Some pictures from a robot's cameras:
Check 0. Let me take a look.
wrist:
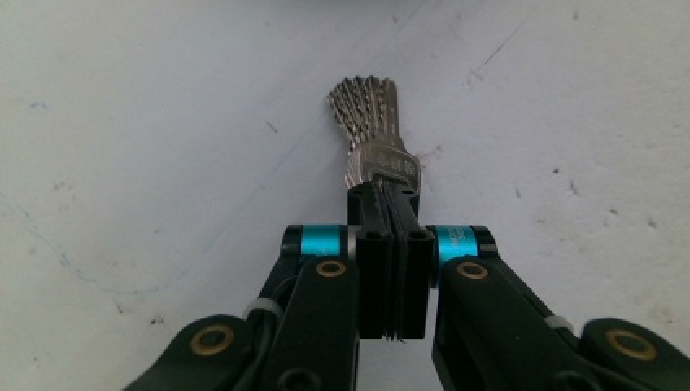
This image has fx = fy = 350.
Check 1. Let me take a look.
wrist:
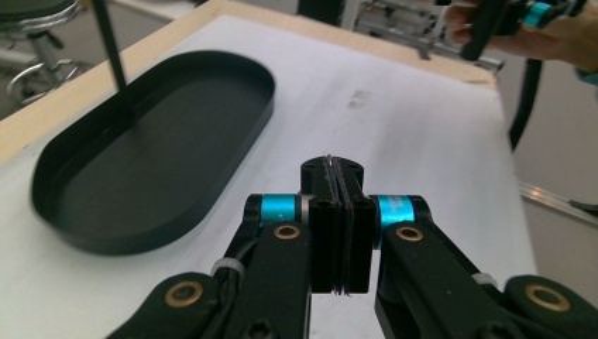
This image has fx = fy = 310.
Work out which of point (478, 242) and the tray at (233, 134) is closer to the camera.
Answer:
Point (478, 242).
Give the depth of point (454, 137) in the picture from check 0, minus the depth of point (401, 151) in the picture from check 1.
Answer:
-23.8 cm.
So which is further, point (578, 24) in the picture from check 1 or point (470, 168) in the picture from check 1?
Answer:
Point (470, 168) in the picture from check 1.
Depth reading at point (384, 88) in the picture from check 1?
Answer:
46.6 cm.
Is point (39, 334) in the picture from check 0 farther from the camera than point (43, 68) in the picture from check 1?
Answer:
No.
